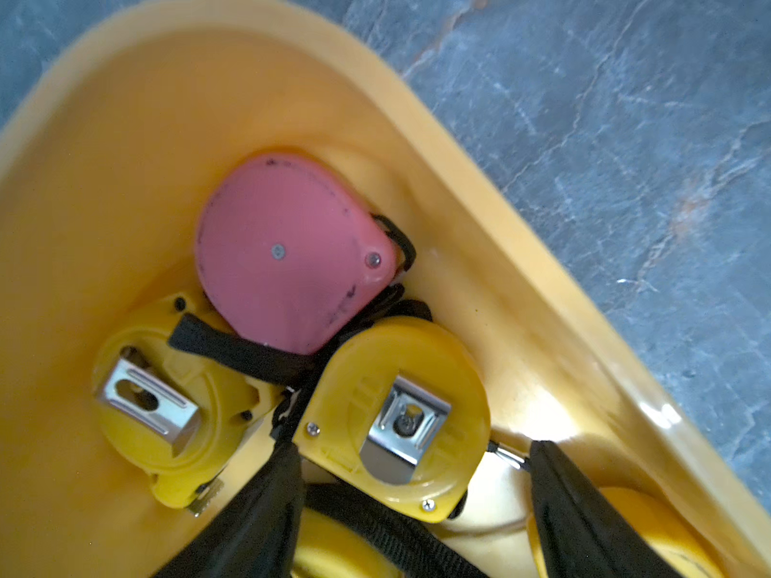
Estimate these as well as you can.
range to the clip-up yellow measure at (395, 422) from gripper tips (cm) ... 1.2
